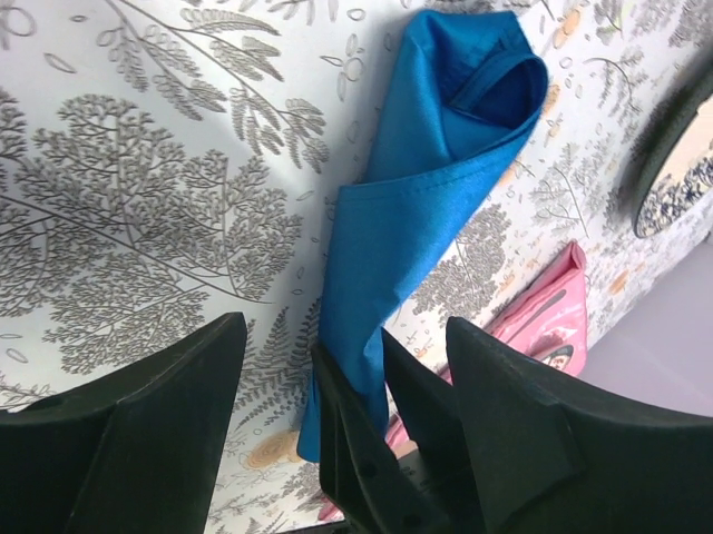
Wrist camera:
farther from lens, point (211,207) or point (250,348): Point (250,348).
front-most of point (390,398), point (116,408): Point (116,408).
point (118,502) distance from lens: 3 inches.
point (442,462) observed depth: 9 inches.
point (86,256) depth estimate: 6 inches.
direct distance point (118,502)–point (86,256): 4 inches.
